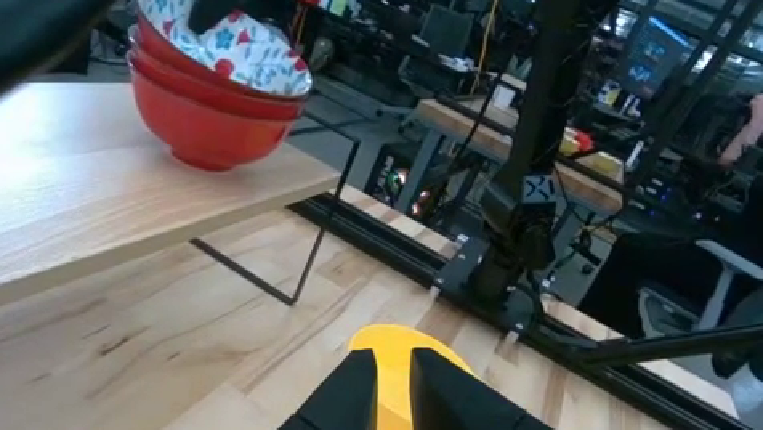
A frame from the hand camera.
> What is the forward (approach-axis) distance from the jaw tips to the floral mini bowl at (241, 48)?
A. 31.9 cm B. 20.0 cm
A. 31.9 cm
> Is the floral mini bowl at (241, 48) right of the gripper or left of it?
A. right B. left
B. left
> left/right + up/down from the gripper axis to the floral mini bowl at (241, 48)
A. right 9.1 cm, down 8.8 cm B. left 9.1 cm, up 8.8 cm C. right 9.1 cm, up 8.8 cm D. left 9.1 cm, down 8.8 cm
B. left 9.1 cm, up 8.8 cm
